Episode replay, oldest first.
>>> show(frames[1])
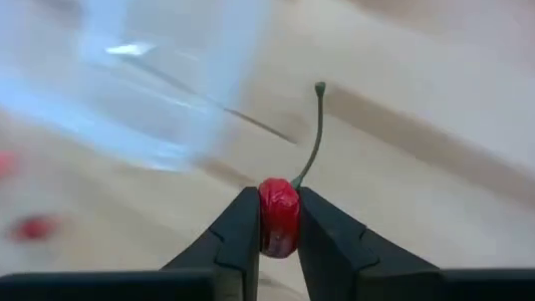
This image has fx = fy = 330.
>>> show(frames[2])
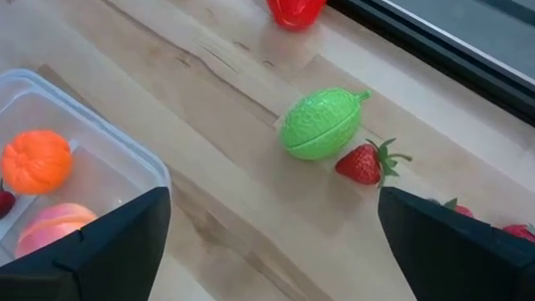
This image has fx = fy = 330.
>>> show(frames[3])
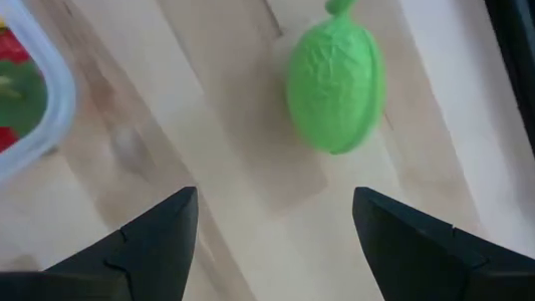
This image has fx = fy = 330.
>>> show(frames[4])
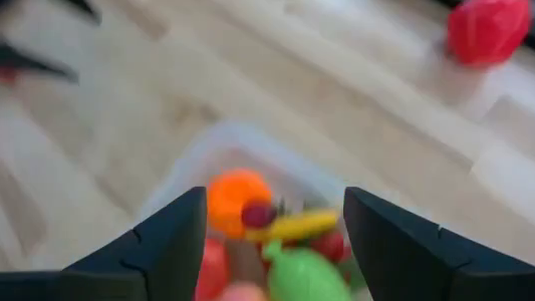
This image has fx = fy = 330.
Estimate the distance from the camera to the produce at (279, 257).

216 millimetres.

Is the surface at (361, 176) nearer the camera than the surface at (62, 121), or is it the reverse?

The surface at (361, 176).

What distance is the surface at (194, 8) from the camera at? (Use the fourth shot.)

358 millimetres.

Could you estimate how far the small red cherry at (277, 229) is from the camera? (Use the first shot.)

93 millimetres.

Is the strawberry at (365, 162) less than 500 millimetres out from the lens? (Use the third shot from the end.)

Yes.

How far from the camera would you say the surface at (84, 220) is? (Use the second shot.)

231 millimetres.

